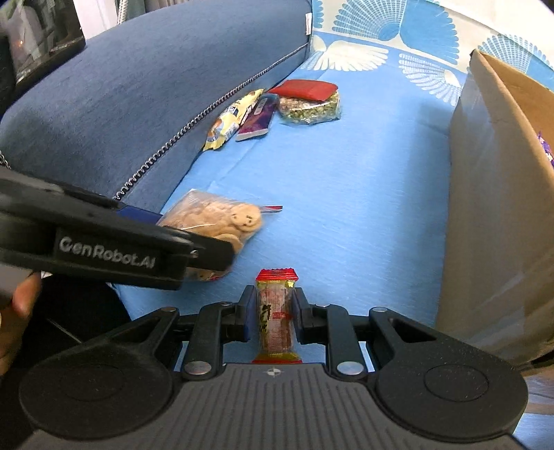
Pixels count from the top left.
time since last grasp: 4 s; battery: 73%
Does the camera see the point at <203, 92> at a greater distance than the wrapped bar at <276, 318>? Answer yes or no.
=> Yes
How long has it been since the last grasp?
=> It has been 4 seconds since the last grasp.
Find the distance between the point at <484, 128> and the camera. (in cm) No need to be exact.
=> 15 centimetres
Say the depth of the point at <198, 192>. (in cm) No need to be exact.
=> 18 centimetres
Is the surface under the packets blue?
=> Yes, it's blue.
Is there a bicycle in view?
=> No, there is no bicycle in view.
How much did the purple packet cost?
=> I can't tell the price of the purple packet from the photo.
